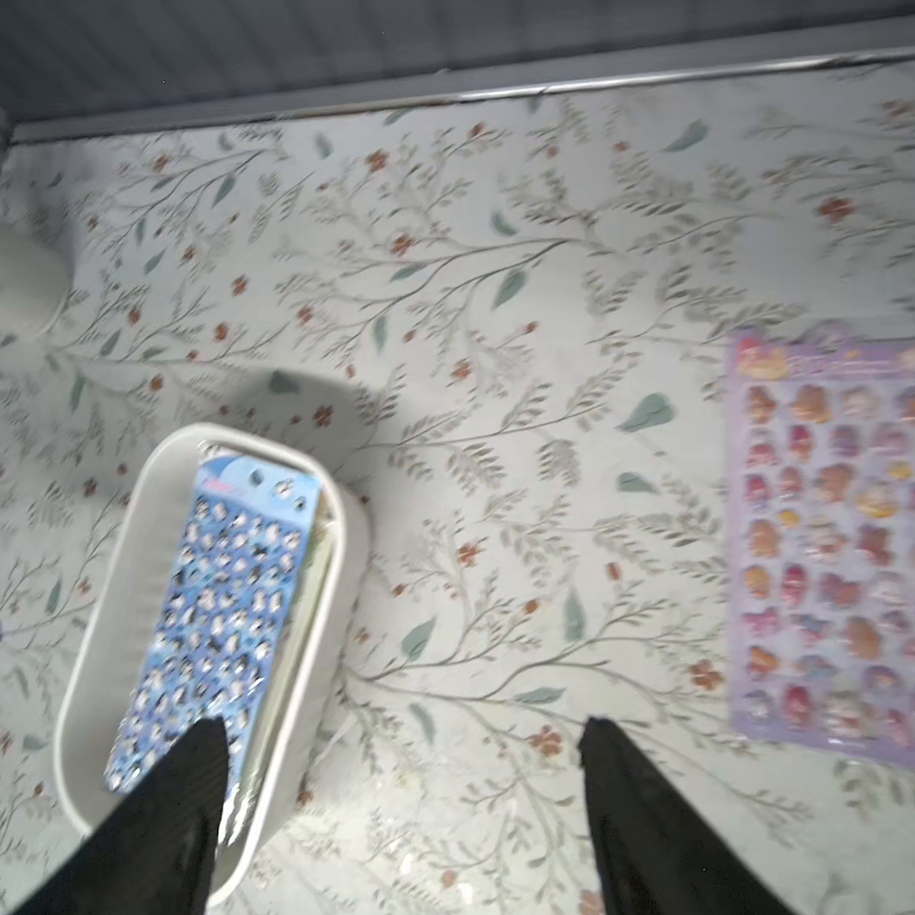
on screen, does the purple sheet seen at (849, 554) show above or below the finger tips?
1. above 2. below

1. above

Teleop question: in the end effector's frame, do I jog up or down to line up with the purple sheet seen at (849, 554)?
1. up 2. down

2. down

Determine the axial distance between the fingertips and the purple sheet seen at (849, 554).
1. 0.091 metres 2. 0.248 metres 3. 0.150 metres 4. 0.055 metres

3. 0.150 metres

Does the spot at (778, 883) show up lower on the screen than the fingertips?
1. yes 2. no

1. yes

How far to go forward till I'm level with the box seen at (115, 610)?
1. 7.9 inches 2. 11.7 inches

1. 7.9 inches

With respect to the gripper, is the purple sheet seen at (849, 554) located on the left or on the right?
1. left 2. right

2. right

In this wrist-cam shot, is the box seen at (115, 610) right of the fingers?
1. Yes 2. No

2. No

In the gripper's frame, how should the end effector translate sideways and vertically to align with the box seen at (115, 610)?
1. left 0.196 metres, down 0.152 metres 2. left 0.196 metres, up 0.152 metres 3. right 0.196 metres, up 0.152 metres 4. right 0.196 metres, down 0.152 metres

1. left 0.196 metres, down 0.152 metres

